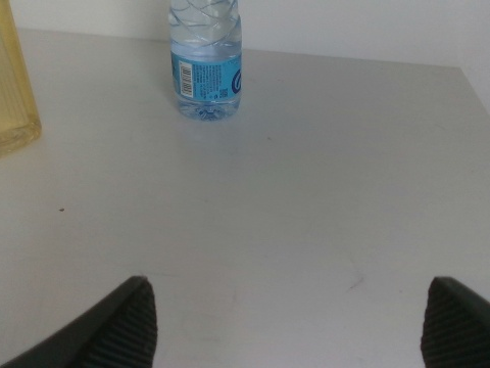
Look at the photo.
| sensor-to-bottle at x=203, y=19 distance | 40.2 cm |
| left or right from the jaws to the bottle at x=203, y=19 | Left |
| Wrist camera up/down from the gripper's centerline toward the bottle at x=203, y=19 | Up |
